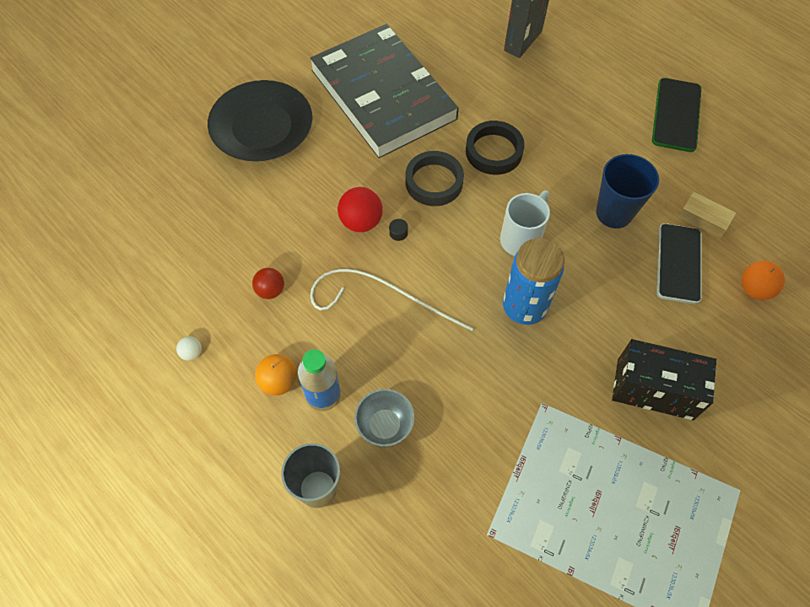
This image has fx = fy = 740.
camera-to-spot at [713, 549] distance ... 100 cm
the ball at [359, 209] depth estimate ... 117 cm
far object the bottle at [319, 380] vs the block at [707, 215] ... the block
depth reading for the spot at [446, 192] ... 124 cm
